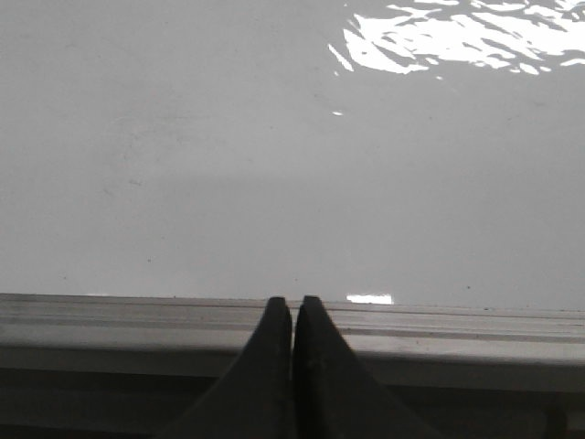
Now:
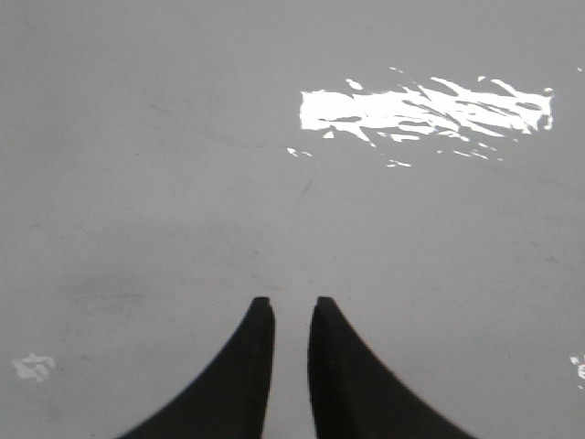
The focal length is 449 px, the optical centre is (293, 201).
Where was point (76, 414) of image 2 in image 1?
[127, 243]
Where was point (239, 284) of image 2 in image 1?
[299, 106]
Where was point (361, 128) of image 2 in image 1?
out of view
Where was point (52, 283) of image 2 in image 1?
[94, 107]
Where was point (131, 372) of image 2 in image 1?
[183, 200]
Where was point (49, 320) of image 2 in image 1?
[93, 146]
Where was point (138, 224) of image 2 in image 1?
[182, 41]
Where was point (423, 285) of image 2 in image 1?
[523, 100]
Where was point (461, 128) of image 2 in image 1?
out of view
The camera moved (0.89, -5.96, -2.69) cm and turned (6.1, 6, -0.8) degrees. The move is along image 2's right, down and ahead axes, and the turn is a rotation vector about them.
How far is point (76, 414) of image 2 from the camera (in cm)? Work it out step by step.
Same point in image 1: (127, 243)
Lens distortion: small
Corrected for the turn = (127, 243) rotated by (-6.1, -6, 0.8) degrees = (67, 292)
Shift in y = 292 - 414 = -122 px
Pixels from centre = 292 - 201 = 91 px
Depth = (focal length * move down - pixels from centre * move ahead) / shift = (449 * (-5.96) - 91 * (-2.69)) / (-122) = (-2676.04 - (-244.79)) / (-122) = -2431.25 / (-122) = 19.9 cm
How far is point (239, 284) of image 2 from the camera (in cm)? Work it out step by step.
Same point in image 1: (299, 106)
Lens distortion: small
Corrected for the turn = (299, 106) rotated by (-6.1, -6, 0.8) degrees = (253, 155)
Shift in y = 155 - 284 = -129 px
Pixels from centre = 155 - 201 = -46 px
Depth = (focal length * move down - pixels from centre * move ahead) / shift = (449 * (-5.96) - (-46) * (-2.69)) / (-129) = (-2676.04 - 123.74) / (-129) = -2799.78 / (-129) = 21.7 cm
